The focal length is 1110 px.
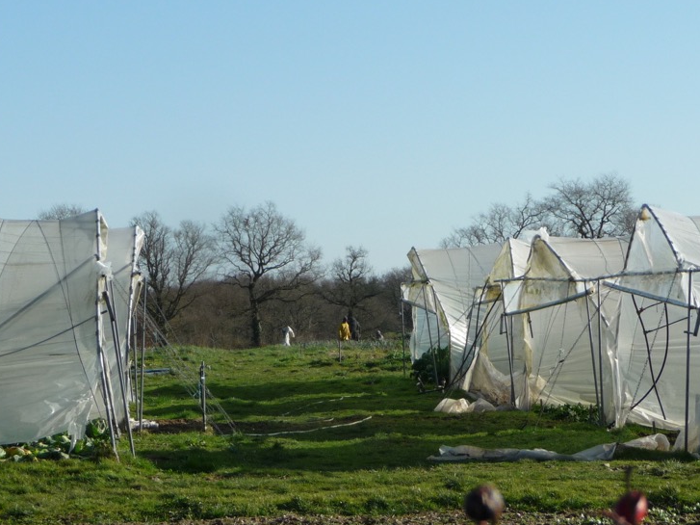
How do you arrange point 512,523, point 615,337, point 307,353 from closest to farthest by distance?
point 512,523
point 615,337
point 307,353

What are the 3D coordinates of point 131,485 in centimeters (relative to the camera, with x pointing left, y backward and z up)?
(277, -1400, -284)

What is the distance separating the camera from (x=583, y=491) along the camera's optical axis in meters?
12.4

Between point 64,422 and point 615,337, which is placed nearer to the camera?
point 64,422

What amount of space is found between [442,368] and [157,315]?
3688 centimetres

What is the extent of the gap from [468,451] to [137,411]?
971 centimetres

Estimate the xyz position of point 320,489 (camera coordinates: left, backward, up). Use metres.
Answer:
(0.37, -13.58, -2.80)

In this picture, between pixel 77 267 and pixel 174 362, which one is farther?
pixel 174 362

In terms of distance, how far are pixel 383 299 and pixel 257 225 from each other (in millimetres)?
9729

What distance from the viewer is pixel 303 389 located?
94.6 ft

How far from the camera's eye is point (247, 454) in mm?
16891

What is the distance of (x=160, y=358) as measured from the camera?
38.5m

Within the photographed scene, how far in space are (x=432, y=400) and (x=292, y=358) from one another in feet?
48.2

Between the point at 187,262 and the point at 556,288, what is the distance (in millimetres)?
50568

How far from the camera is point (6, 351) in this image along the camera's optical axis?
54.9 feet

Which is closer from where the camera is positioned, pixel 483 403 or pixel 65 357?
pixel 65 357

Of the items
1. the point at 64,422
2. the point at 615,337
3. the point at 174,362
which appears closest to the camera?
the point at 64,422

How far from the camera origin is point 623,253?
1023 inches

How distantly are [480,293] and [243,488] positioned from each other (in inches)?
497

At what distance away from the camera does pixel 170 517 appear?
11874 mm

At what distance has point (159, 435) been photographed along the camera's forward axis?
62.2ft

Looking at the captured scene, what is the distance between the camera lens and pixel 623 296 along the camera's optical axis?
66.8 ft

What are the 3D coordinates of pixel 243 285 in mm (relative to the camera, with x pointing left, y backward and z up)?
(6888, -71327, -1503)
